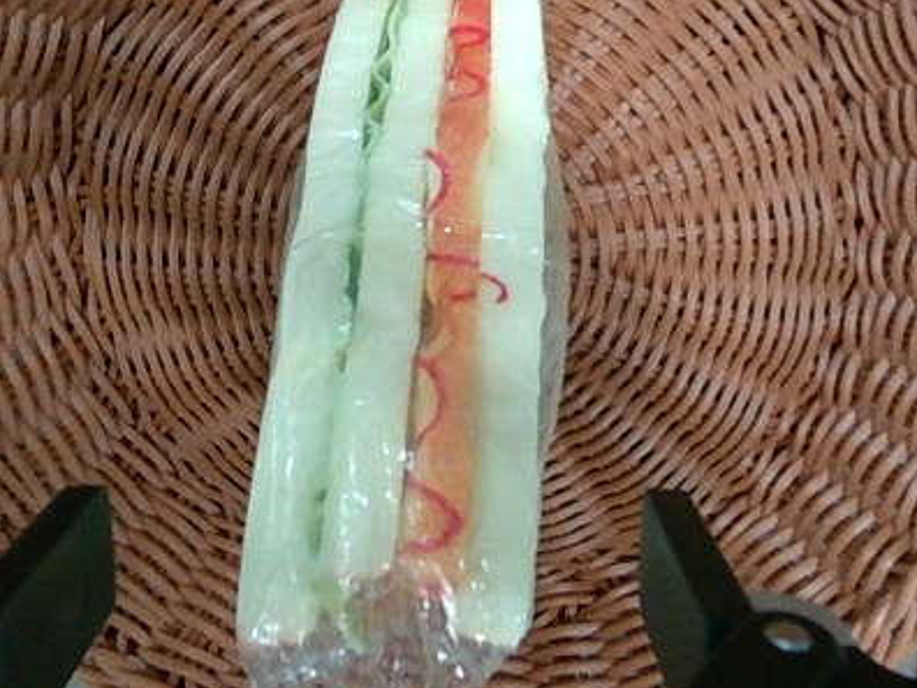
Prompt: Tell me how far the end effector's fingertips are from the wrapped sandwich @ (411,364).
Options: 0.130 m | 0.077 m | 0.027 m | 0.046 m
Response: 0.027 m

